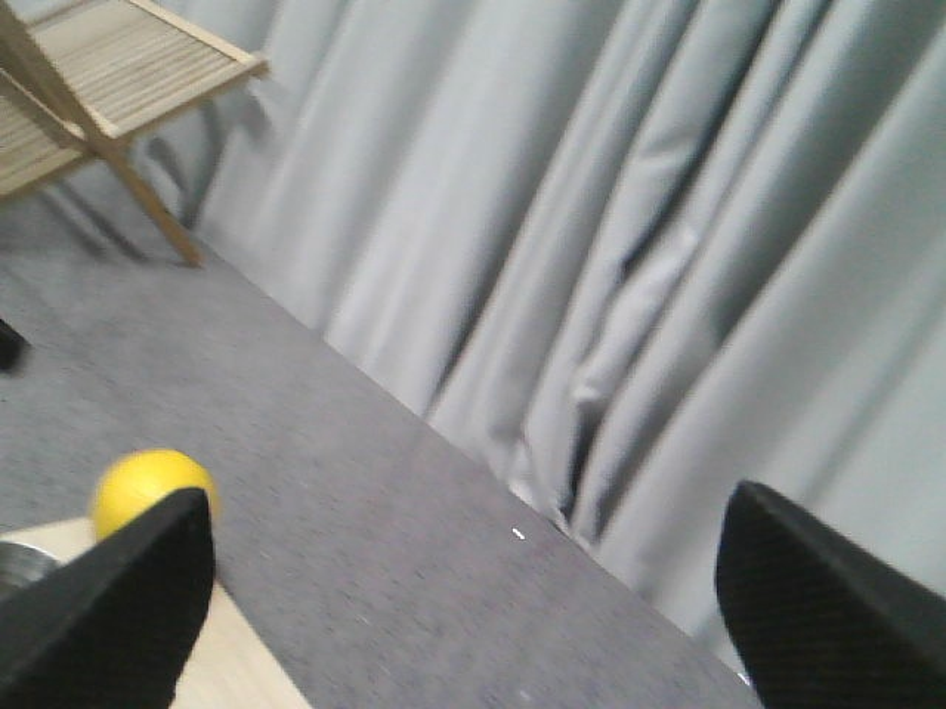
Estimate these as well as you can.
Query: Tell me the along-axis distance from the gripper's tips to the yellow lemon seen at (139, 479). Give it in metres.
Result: about 0.255m
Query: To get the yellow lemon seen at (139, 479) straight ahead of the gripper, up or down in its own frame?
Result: down
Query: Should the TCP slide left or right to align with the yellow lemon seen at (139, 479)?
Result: left
